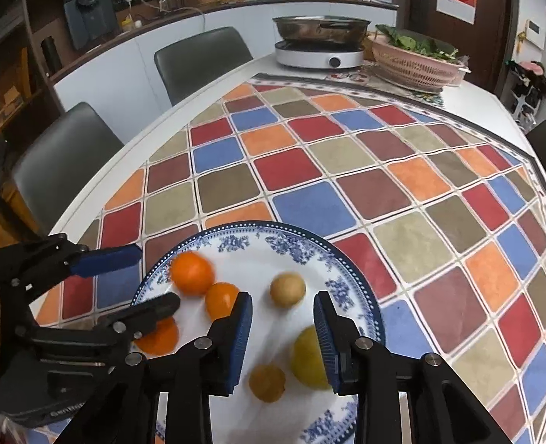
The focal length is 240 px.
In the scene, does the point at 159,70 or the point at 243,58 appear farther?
the point at 243,58

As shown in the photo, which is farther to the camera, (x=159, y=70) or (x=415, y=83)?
(x=159, y=70)

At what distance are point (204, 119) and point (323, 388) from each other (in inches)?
17.03

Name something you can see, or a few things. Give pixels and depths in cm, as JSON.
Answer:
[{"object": "steel pan", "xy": [319, 31], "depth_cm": 41.2}, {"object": "blue-and-white plate", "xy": [318, 255], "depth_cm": 19.6}, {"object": "yellow fruit", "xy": [307, 359], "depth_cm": 12.4}]

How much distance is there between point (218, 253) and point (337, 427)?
0.17 m

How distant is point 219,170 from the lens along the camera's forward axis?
29.8cm

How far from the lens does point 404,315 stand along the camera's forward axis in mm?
164

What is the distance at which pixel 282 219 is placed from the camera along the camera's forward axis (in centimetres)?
23.8

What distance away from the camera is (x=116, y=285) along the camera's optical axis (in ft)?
0.70

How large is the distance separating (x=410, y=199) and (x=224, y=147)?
10.09 inches

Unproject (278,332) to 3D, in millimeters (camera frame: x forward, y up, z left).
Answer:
(169, -84, -4)

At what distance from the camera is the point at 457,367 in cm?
12.5

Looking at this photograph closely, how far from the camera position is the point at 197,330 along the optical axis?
17.5cm

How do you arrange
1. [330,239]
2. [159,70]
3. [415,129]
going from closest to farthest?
[330,239] < [415,129] < [159,70]

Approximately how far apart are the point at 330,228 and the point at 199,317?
0.477 ft

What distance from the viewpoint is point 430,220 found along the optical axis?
8.51 inches

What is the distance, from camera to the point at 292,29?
1.496 ft

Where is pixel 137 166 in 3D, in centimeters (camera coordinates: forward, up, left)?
(33.7, 9.2, 22.1)
